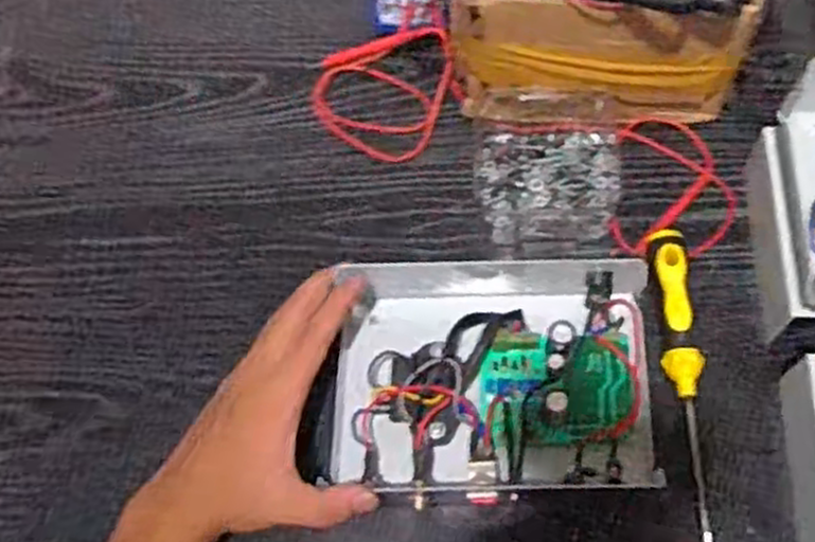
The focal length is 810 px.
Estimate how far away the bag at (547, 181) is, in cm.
59.2
